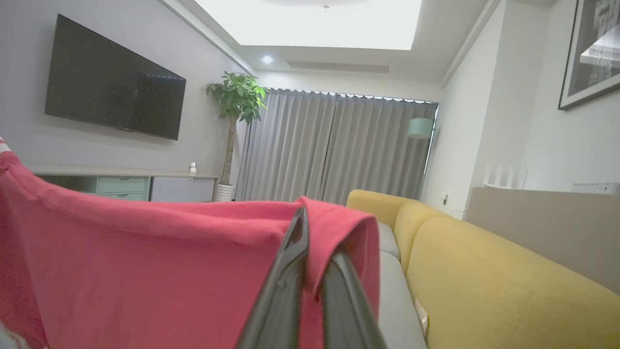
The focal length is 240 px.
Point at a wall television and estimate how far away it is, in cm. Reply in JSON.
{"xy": [111, 87], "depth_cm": 203.3}
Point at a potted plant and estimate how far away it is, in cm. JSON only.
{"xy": [235, 96], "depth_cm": 323.8}
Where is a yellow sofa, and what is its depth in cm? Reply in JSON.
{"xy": [484, 271], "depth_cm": 61.6}
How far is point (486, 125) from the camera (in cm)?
158.2
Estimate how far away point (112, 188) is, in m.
1.949
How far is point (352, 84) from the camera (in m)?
3.747
